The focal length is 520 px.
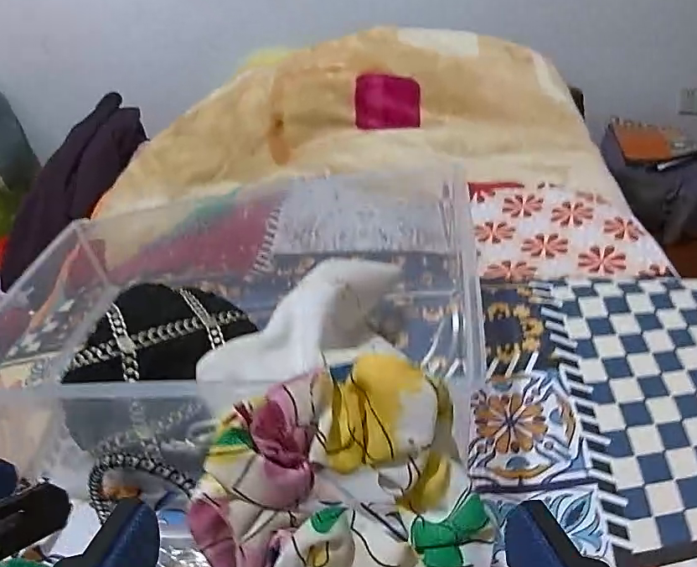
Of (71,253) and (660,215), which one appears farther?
(660,215)

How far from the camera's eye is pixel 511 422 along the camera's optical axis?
0.21 m

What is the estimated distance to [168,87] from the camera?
4.819 ft

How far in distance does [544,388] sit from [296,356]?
0.12m

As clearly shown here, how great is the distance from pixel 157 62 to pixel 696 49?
1631mm

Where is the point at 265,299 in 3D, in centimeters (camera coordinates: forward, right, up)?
(32.9, -5.3, -1.0)

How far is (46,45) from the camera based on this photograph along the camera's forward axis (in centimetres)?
135.7

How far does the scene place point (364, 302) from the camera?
0.25m

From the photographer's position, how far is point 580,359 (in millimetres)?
236

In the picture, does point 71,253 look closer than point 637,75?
Yes

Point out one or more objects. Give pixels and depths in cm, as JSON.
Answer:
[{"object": "yellow blanket", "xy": [411, 97], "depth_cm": 64.6}, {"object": "dark garment", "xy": [75, 173], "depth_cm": 80.6}, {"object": "bed", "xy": [663, 356], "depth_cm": 22.6}]

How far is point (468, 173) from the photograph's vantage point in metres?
0.54

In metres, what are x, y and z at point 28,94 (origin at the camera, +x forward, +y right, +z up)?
(1.454, -1.067, 0.702)

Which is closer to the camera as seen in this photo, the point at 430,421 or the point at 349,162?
the point at 430,421

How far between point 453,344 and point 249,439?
0.15 m

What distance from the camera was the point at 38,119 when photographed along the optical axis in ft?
4.96

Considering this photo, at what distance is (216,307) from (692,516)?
0.25m

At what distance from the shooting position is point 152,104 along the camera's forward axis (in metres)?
1.50
